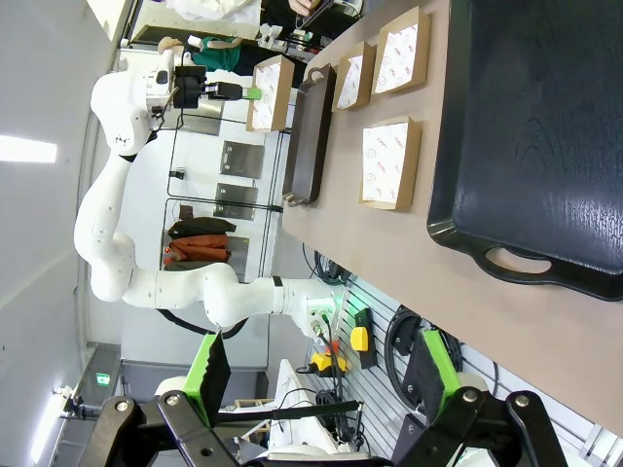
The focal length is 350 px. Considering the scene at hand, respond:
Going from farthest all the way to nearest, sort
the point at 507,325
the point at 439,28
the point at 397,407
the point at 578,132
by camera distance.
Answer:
1. the point at 397,407
2. the point at 439,28
3. the point at 507,325
4. the point at 578,132

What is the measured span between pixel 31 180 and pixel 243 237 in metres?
2.62

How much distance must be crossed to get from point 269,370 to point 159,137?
3219 mm

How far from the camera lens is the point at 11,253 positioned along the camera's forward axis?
1.93 metres

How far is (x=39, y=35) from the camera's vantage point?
5.331 feet

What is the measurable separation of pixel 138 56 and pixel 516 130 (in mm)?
4429

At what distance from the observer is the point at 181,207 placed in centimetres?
395.4

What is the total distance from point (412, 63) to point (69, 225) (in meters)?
3.79

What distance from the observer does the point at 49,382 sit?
102.22 inches

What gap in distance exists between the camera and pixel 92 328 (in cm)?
392.9

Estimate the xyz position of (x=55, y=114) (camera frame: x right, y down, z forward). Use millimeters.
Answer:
(-2199, -1088, 2330)

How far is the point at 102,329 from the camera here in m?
3.98

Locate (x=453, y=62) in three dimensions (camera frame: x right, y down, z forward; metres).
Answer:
(0.188, -0.238, 0.404)

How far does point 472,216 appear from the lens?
39.5 centimetres

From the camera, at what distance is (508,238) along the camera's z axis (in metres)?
0.34

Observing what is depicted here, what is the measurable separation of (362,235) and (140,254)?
3901 millimetres

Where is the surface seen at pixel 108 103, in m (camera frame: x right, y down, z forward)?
(-0.402, -0.271, 0.580)

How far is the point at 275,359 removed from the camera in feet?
13.37

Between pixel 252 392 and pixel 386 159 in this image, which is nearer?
pixel 386 159

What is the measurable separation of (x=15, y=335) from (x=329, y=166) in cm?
277.2

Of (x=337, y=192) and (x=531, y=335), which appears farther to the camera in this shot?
(x=337, y=192)

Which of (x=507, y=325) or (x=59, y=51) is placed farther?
(x=59, y=51)

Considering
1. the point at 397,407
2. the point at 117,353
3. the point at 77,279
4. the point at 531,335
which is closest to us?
the point at 531,335
